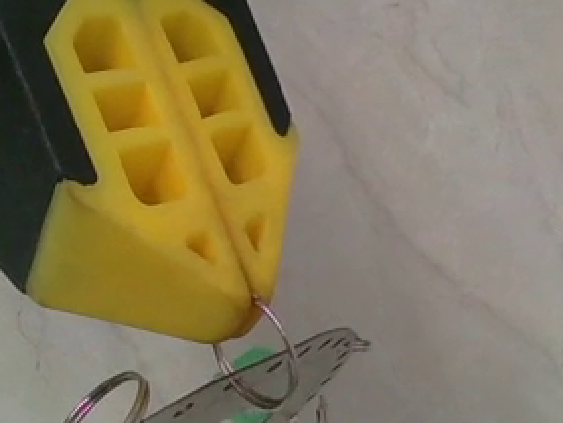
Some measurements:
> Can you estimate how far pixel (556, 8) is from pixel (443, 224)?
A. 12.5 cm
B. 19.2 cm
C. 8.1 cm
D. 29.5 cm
D
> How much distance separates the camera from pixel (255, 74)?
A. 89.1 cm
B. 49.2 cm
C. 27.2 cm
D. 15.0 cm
D
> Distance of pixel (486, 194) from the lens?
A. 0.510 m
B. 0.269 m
A
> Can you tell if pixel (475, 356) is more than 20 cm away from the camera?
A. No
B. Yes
B
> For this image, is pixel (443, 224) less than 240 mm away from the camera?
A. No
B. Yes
A
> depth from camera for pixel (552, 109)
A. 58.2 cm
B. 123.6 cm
A
